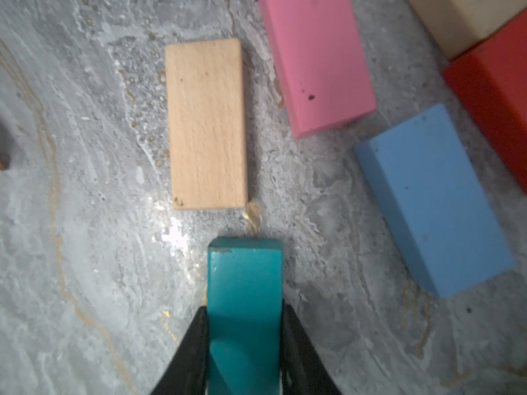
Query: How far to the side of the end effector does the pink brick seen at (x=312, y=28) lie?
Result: Right 22 millimetres
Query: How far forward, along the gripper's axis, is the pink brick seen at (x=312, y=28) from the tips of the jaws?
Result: 32 millimetres
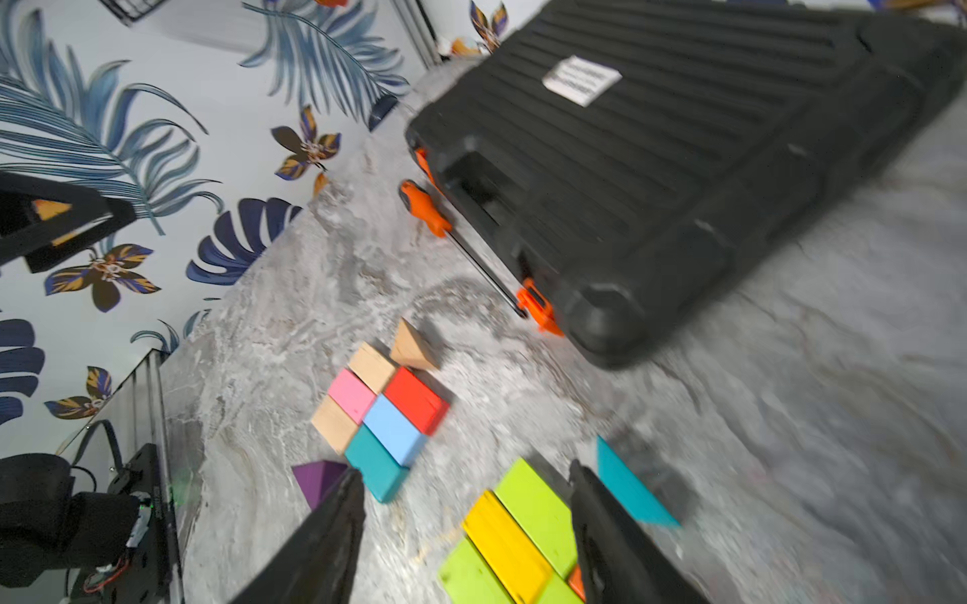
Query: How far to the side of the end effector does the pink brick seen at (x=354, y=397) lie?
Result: Left 113 millimetres
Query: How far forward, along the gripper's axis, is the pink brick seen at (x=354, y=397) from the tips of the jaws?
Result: 189 millimetres
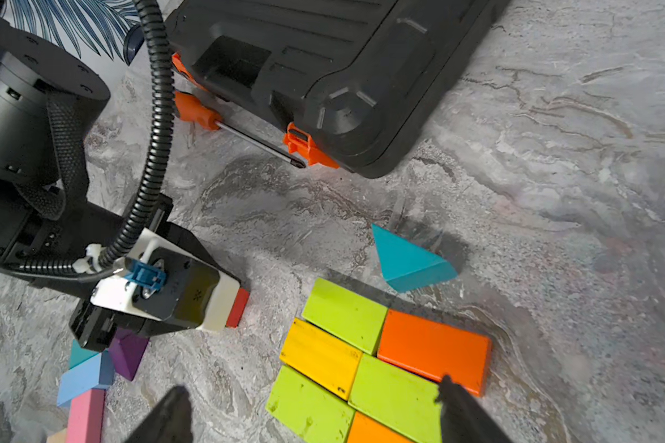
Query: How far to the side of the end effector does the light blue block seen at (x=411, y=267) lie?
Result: Right 56 millimetres
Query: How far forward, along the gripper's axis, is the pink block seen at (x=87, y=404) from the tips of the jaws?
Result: 164 millimetres
